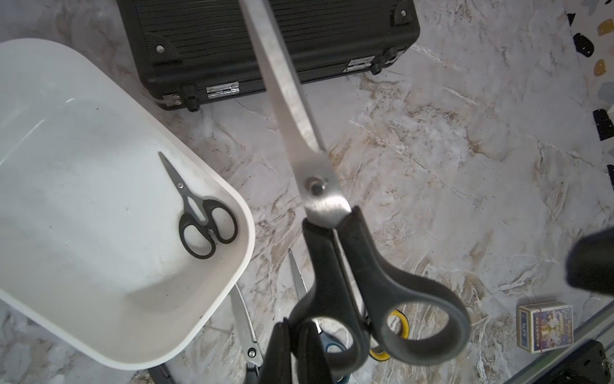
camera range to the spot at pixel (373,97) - 32 centimetres
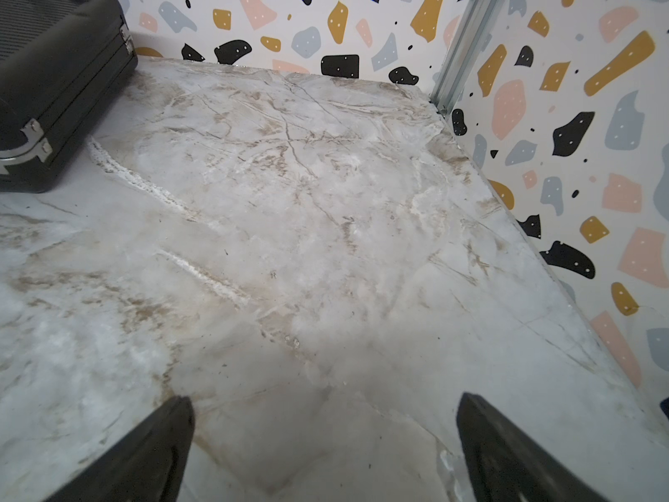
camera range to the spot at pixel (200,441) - 13 centimetres
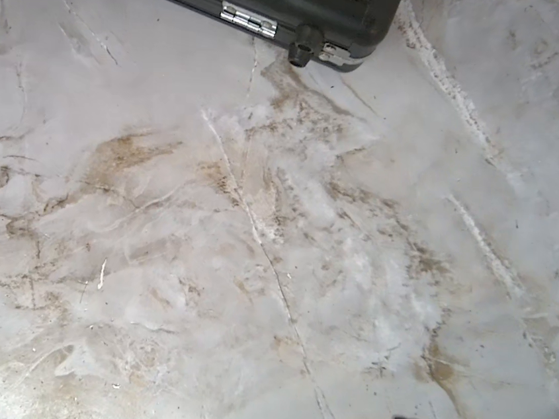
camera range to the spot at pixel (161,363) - 28 centimetres
